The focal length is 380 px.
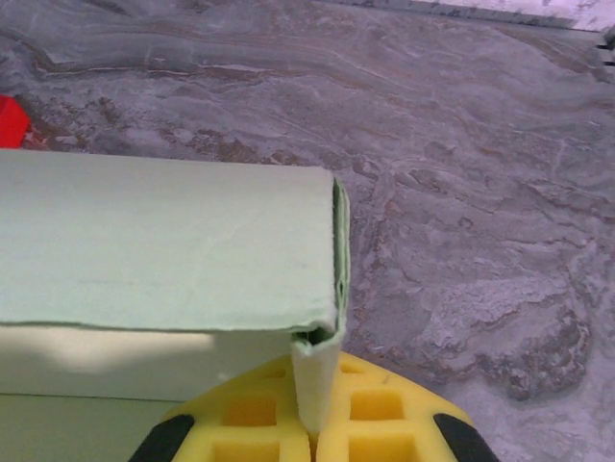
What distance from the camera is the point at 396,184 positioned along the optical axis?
34.9cm

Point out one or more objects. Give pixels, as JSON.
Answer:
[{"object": "box", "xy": [316, 381]}]

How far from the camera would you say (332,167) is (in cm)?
34.4

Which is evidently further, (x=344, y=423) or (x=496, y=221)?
(x=496, y=221)

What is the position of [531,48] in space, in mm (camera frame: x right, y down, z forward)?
(273, -223, 454)

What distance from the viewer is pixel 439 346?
11.81 inches

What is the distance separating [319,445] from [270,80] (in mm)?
364

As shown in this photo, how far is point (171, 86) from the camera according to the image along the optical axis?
1.140 ft

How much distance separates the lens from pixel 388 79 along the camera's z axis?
0.396 metres

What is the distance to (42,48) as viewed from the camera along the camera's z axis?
0.339 m

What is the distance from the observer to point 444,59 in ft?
1.383

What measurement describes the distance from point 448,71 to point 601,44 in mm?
272

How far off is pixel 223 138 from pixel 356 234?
0.479ft

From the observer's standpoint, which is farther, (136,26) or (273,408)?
(136,26)

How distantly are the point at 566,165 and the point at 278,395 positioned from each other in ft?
1.439

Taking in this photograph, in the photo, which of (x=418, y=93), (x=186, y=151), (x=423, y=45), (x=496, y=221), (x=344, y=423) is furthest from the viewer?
(x=423, y=45)

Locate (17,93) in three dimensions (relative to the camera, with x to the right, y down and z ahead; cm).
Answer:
(-24.9, -11.8, 31.8)

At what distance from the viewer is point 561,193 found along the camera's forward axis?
37.8 centimetres
